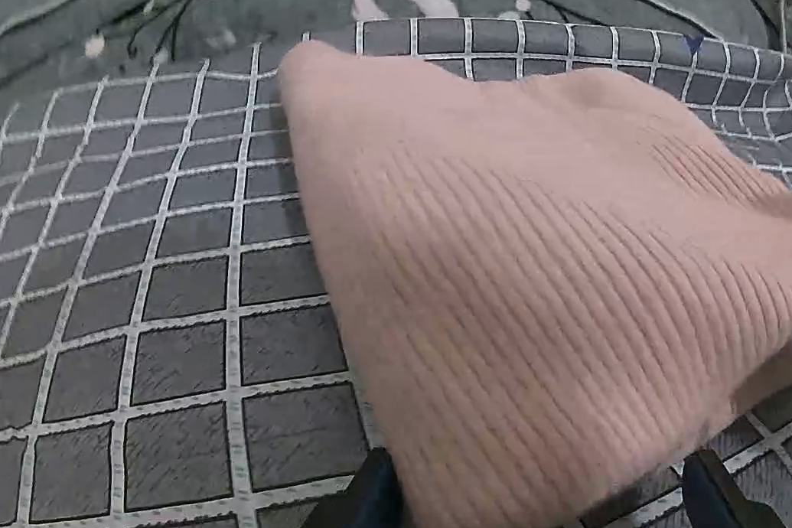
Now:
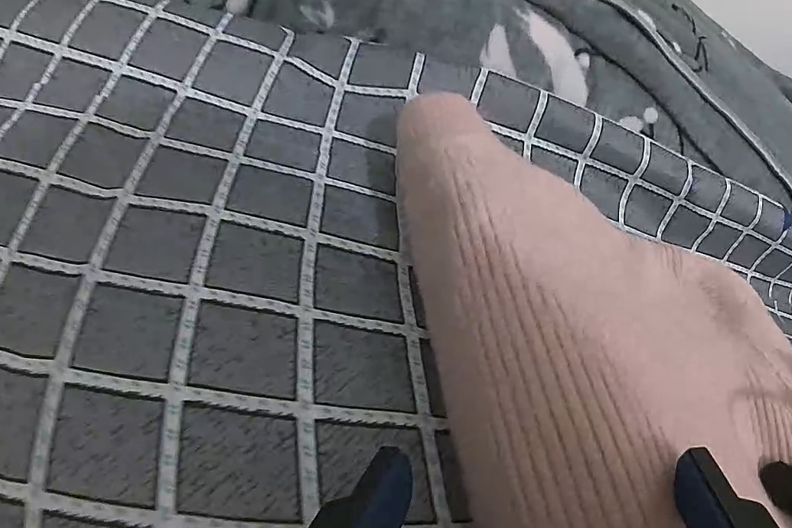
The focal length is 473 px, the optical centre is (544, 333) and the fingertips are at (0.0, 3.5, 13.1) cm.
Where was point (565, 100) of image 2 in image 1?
[434, 18]
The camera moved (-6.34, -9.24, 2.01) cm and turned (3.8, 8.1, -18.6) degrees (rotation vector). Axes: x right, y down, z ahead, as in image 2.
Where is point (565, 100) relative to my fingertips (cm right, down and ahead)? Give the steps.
In image 1: (434, 18)
Lens distortion: significant, but it mostly cancels in the depth
Corrected for the turn = (434, 18) rotated by (-3.8, -8.1, 18.6) degrees = (470, 25)
Disparity in x = 470 - 565 = -95 px
Pixels from centre = 470 - 544 = -74 px
Depth = (focal length · move right - pixels from centre · move ahead) / disparity = (473 · (-6.34) - (-74) · 2.01) / (-95) = (-2998.82 - (-148.74)) / (-95) = -2850.08 / (-95) = 30.0 cm
Right of the camera ≈ 1.5 cm
Down from the camera ≈ -16.2 cm
Offset = (right, down, depth) - fingertips = (1.5, -16.2, 30.0) - (0.0, 3.5, 13.1) = (1.5, -19.7, 16.9) cm
Would closing now pinch that exact spot? no
